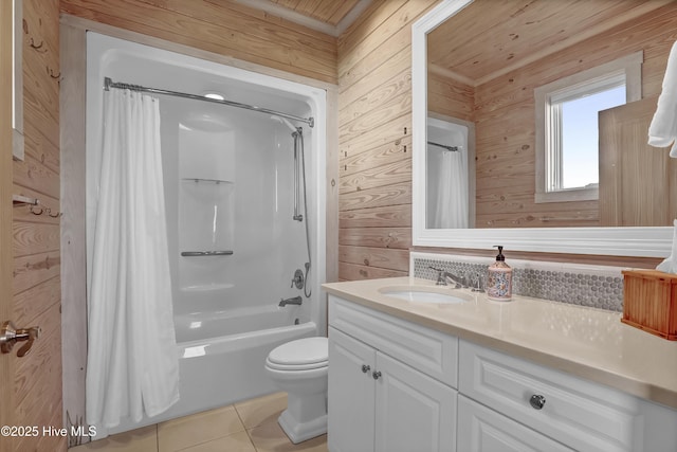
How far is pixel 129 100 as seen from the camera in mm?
1778

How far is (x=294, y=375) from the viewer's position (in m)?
1.66

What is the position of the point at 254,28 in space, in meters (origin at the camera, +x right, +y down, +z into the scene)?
(-0.56, -1.31, 2.13)

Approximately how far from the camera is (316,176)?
236 cm

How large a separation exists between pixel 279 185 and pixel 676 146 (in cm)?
270

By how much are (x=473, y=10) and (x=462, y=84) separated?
311 millimetres

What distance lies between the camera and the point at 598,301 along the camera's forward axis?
1.02 metres

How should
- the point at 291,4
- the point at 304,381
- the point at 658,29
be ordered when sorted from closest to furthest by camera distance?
the point at 658,29 → the point at 304,381 → the point at 291,4

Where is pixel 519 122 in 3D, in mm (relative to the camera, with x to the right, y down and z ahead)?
(726, -415, 1287)

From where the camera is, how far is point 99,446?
1.64 metres

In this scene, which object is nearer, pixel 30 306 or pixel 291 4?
pixel 30 306

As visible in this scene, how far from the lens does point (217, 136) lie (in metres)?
2.90

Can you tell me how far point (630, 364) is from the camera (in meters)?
0.59

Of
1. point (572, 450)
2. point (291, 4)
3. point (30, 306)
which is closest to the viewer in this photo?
point (572, 450)

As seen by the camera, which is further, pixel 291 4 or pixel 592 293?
pixel 291 4

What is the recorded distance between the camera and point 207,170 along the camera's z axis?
2.88 metres

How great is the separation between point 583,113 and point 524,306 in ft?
2.22

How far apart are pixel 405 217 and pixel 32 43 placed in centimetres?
175

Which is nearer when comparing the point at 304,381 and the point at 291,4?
the point at 304,381

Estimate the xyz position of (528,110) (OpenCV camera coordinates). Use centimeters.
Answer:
(74, -45, 125)

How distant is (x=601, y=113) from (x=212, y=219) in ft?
8.98

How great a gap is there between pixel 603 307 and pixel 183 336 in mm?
2582

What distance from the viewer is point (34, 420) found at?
115 cm
